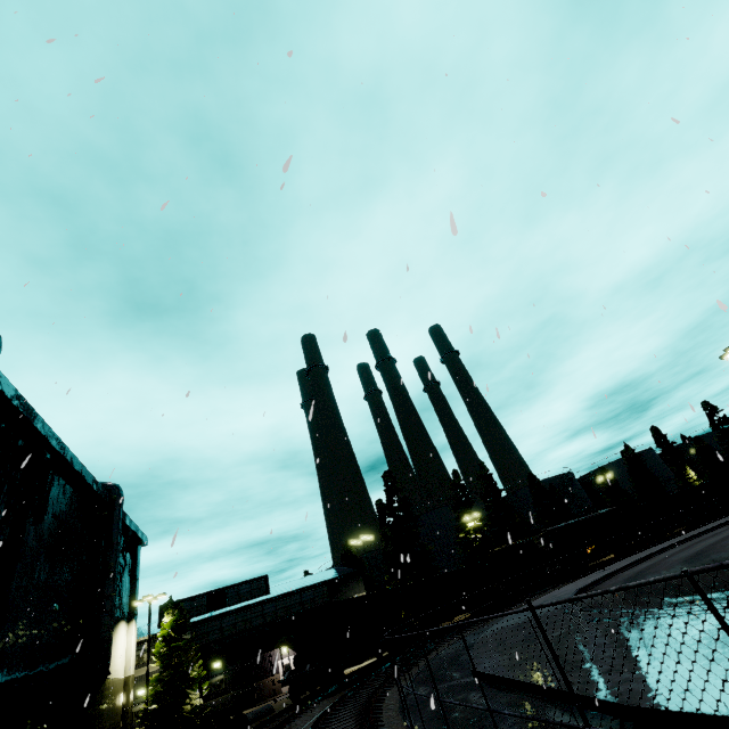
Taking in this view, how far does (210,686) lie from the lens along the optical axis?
32.2 meters

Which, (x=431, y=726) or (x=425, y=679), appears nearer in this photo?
(x=431, y=726)

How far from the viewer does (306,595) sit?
125 feet

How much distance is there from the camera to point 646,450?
72312 millimetres

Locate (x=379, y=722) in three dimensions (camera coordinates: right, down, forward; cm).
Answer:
(47, 1106, 1126)

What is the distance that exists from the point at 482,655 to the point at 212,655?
97.8 feet

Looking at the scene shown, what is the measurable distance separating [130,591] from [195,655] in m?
8.09

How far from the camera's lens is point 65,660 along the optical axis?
67.5 ft

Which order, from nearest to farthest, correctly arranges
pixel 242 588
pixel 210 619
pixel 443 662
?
1. pixel 443 662
2. pixel 210 619
3. pixel 242 588

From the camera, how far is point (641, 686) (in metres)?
6.82

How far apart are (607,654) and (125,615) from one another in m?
36.7

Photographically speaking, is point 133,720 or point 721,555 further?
point 133,720

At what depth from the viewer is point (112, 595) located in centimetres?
2298

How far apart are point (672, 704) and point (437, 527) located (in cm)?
5151

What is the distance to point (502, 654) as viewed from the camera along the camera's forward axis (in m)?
14.2

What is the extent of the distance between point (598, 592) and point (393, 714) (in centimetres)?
1287

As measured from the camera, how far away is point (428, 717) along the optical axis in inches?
413

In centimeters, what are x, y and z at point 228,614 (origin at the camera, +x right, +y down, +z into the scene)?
(-1328, 2439, 3556)

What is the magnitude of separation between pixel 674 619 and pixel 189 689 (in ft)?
115

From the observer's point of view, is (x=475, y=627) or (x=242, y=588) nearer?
(x=475, y=627)

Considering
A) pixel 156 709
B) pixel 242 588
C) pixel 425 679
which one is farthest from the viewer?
pixel 242 588

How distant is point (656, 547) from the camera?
38.0m

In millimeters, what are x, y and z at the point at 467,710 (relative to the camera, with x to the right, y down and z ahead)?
(2773, 9299, 9805)
